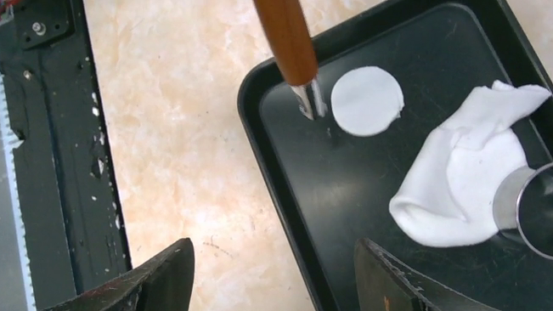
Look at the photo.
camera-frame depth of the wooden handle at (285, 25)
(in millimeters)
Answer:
About 199 mm.
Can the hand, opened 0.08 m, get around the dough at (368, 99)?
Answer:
Yes.
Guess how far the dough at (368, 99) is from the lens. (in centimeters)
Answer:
About 33.4 cm.
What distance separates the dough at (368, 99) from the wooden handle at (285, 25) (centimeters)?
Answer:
About 15.5 cm.
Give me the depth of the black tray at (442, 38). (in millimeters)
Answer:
About 326 mm.
